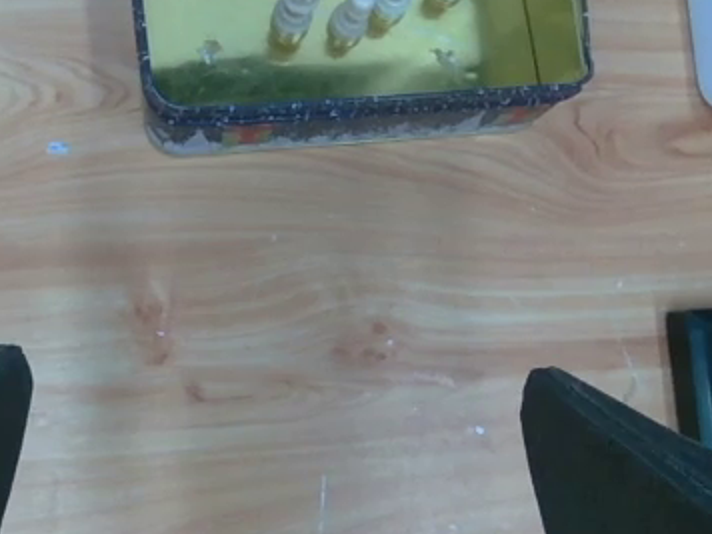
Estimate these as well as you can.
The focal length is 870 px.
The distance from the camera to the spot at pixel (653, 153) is 39.6 centimeters.
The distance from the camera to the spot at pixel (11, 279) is 32.4 centimeters.
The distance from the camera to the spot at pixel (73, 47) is 34.3 centimeters.
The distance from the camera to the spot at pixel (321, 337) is 34.8 centimeters.
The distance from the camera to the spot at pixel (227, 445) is 33.3 centimeters.
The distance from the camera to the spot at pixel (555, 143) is 38.6 centimeters.
